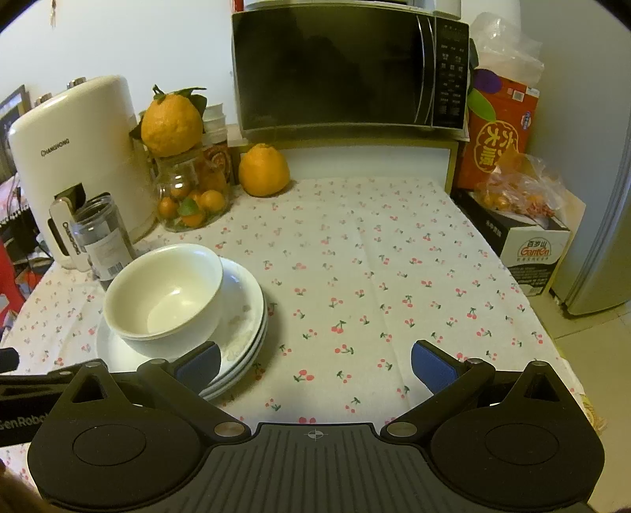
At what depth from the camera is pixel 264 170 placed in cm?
48.8

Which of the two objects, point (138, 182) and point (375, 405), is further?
point (138, 182)

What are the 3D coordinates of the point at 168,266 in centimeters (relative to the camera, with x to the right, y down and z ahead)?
(-14.5, -0.5, 26.5)

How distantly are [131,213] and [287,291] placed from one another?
299mm

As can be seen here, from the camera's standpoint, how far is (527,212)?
0.60 metres

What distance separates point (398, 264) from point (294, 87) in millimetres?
359

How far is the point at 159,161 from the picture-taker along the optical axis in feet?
1.28

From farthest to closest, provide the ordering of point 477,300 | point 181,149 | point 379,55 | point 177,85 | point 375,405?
point 177,85 → point 379,55 → point 181,149 → point 477,300 → point 375,405

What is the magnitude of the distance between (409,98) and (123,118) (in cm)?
50.0

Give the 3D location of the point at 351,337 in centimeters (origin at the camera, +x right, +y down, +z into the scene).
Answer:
(3.5, 6.4, 28.1)

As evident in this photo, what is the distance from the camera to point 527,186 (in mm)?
541

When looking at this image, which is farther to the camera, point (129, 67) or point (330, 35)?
point (129, 67)

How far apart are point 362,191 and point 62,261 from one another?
56.9cm

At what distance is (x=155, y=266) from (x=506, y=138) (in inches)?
33.86

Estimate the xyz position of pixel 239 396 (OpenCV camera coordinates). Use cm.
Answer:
(-6.6, 10.7, 23.3)

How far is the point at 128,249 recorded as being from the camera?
1.108ft

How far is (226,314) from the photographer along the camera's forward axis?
273 millimetres

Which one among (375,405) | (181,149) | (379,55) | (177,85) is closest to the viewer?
(375,405)

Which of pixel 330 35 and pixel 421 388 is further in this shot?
pixel 330 35

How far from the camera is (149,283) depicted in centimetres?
25.8

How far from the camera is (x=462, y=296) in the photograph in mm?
316

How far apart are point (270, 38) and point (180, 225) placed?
0.36m

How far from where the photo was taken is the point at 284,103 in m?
0.47
